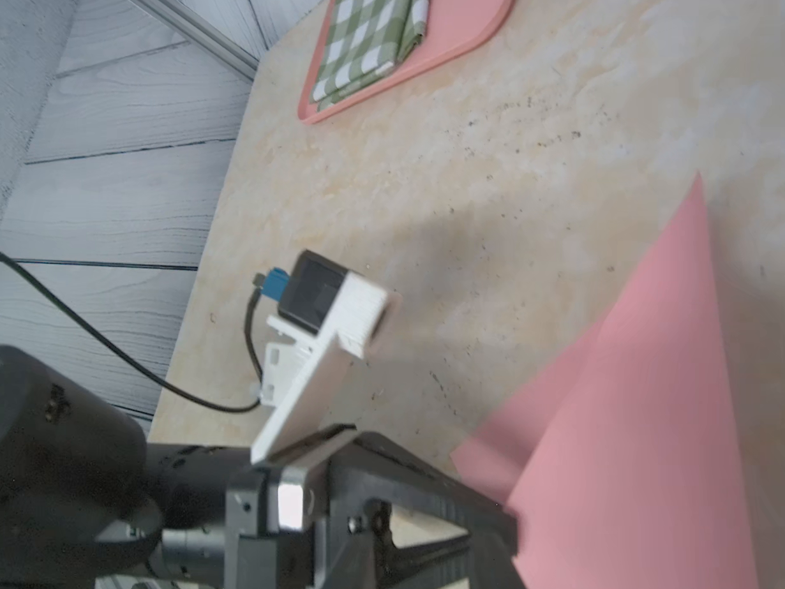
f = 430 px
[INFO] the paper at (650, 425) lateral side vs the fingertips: right
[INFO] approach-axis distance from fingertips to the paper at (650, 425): 3 in
